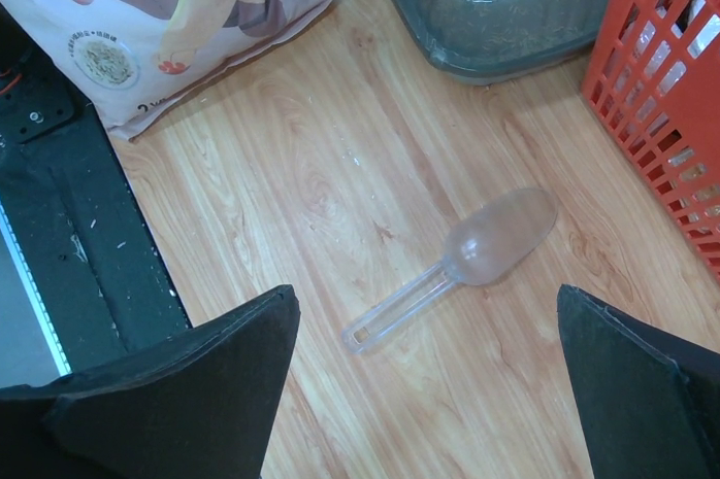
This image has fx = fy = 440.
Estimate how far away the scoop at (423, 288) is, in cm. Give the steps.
Physical size ≈ 23.5 cm
Opposite edges: (346, 343), (553, 198)
Apparent size = √((553 − 346)² + (343 − 198)²) = 253 px
Distance = focal length × physical size / apparent size = 440 × 23.5 / 253 = 40.9 cm
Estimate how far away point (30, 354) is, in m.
0.419
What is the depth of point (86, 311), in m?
0.420
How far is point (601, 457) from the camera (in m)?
0.112
